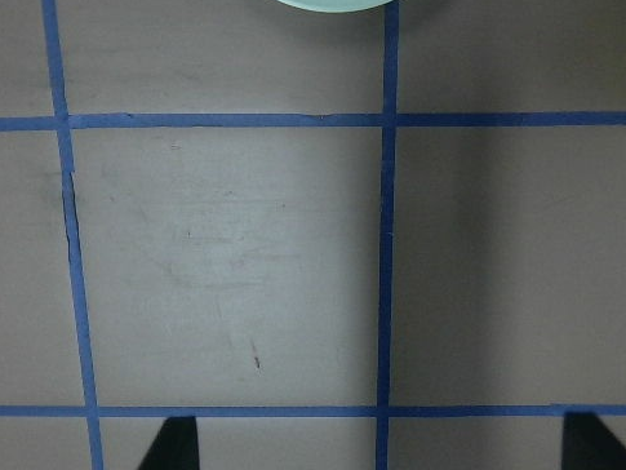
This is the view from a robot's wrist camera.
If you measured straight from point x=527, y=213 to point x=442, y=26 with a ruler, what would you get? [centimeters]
15.2
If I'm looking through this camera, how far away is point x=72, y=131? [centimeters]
43.9
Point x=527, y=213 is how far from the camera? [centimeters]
44.3
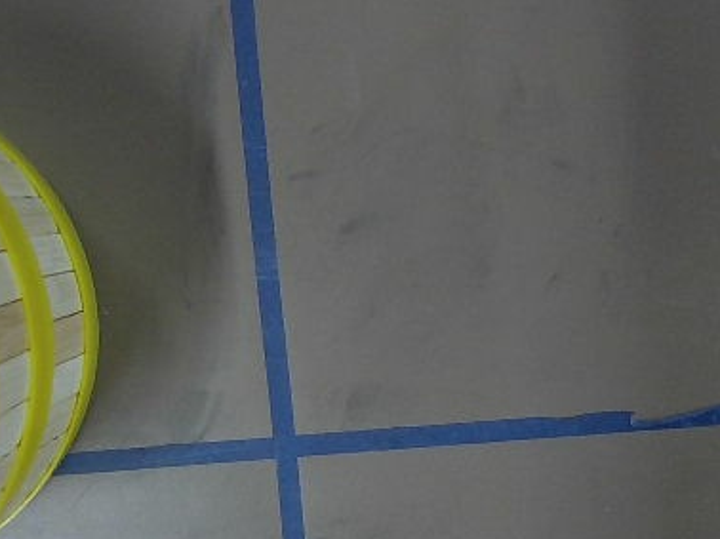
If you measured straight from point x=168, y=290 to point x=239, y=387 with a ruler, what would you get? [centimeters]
5.3
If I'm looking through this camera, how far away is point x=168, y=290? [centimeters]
38.3
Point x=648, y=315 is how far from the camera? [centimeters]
38.3
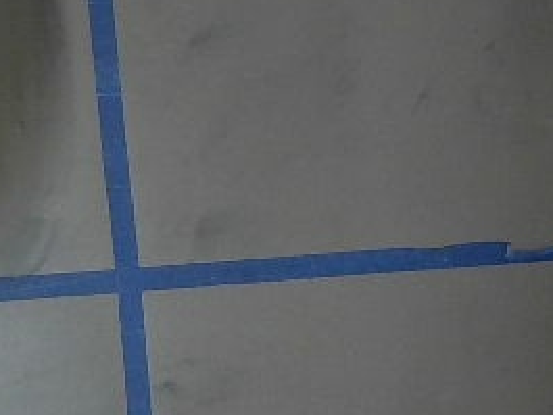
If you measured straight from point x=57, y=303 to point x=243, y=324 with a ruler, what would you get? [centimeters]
7.6
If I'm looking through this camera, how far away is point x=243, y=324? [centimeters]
40.0
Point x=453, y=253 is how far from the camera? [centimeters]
39.8
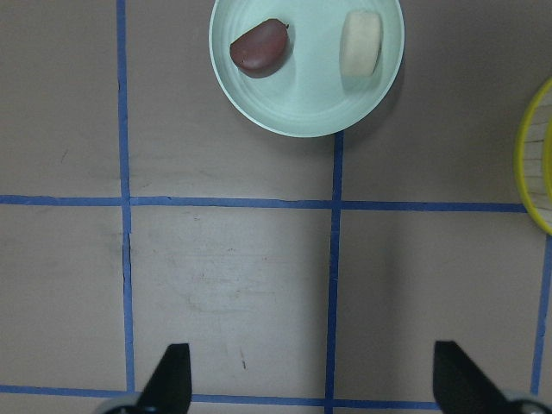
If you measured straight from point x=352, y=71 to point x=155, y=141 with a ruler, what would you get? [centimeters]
22.7
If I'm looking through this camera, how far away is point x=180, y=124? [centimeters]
44.2
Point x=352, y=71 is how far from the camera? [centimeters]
41.9
